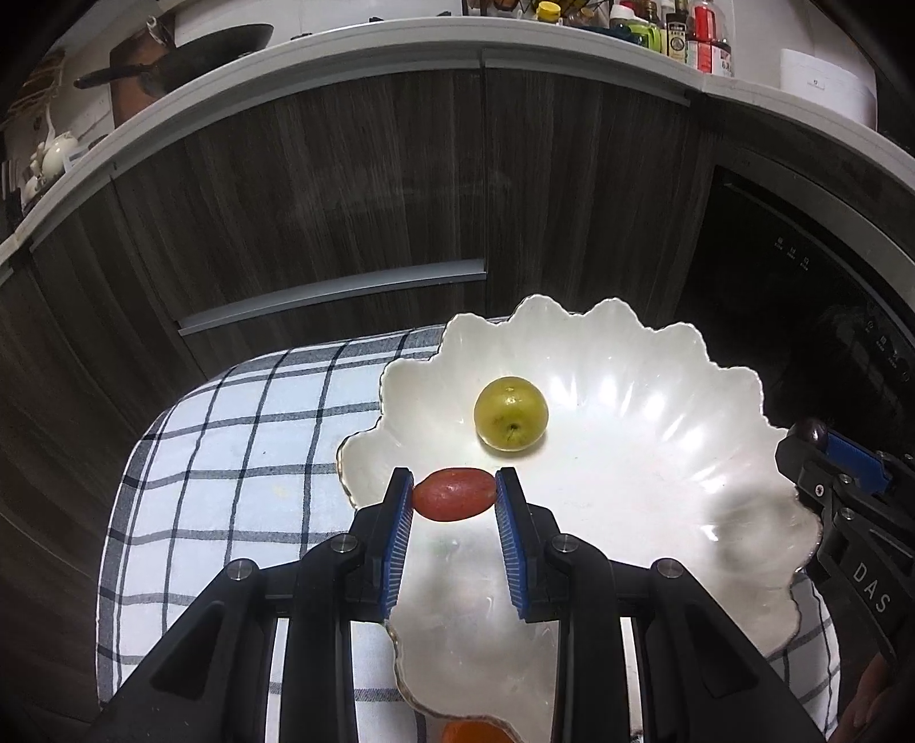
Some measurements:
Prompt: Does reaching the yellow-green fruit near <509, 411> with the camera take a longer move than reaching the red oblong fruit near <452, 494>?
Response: Yes.

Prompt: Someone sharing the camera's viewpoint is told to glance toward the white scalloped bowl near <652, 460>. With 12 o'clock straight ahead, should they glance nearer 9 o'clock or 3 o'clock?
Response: 3 o'clock.

